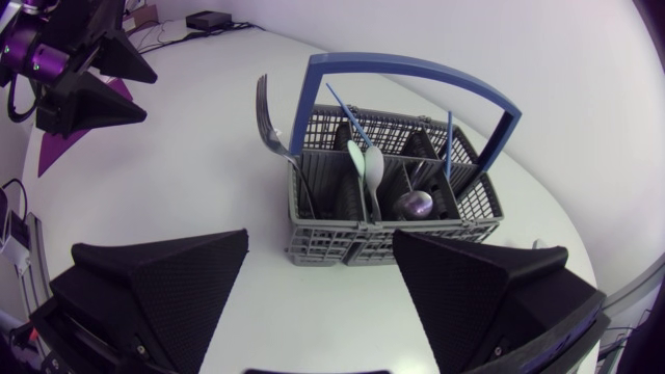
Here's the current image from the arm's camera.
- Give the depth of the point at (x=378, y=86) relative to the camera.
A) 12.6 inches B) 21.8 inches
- B
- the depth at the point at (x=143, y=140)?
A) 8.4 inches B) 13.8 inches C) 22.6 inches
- B
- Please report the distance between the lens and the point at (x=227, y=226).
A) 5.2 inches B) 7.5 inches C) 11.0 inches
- C
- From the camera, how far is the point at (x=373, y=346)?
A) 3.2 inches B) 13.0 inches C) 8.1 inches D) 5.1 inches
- C
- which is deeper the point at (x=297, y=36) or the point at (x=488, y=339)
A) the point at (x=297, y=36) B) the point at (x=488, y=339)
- A
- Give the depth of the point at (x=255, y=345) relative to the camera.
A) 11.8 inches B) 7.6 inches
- B
